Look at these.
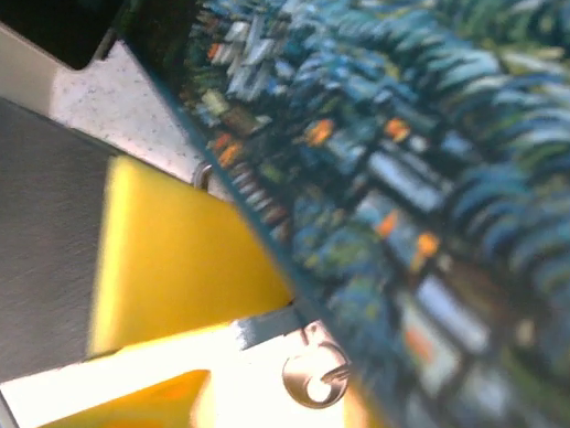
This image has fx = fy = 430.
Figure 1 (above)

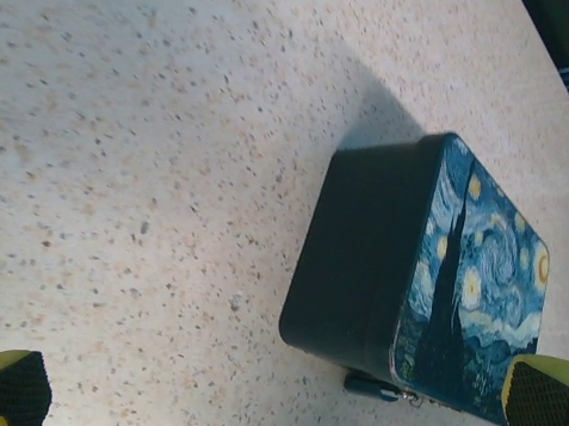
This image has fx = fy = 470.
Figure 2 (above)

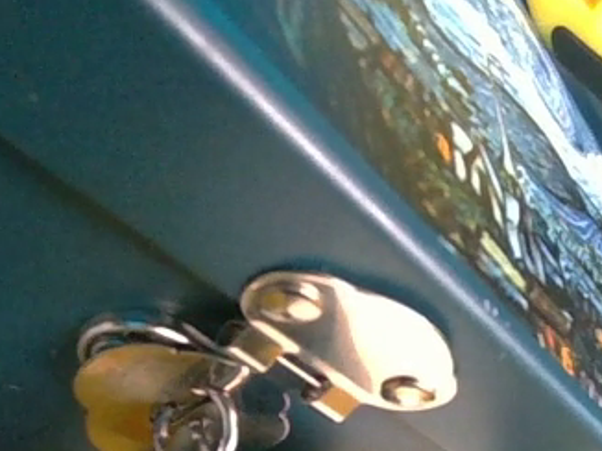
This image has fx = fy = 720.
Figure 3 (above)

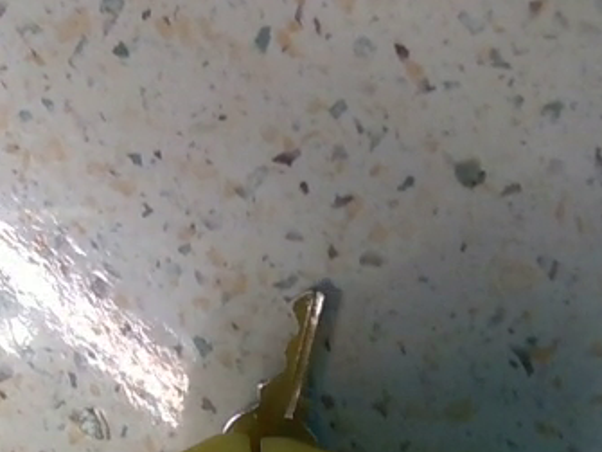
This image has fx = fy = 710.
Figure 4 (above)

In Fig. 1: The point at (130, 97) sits 255mm from the camera.
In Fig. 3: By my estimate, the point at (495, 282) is 61mm from the camera.
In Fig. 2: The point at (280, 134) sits 260mm from the camera.
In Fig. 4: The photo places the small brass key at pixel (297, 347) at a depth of 94mm.
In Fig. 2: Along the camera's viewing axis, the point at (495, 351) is 277mm out.
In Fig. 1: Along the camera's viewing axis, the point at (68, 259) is 73mm out.
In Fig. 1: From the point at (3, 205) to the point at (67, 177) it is 15mm.
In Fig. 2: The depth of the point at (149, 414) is 204mm.
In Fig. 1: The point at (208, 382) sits 81mm from the camera.
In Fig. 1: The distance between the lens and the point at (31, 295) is 74mm.
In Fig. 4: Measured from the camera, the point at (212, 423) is 97mm away.
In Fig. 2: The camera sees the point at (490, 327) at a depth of 272mm.
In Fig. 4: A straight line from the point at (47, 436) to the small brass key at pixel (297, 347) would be 40mm long.
